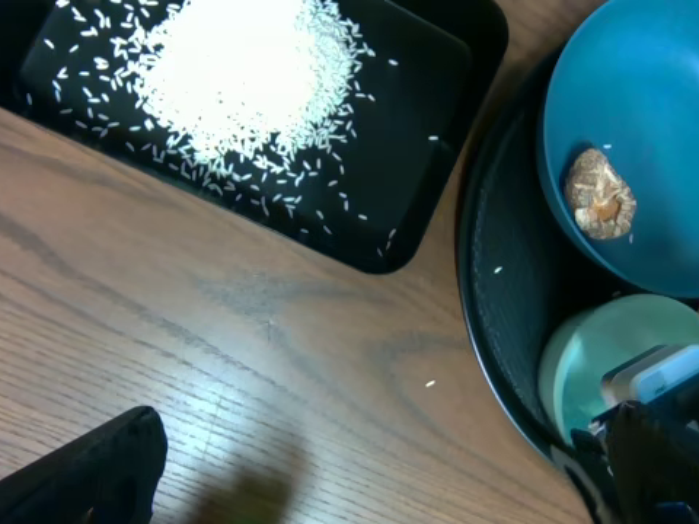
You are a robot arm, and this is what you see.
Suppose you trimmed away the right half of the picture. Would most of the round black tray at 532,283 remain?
no
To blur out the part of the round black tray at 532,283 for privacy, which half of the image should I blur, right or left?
right
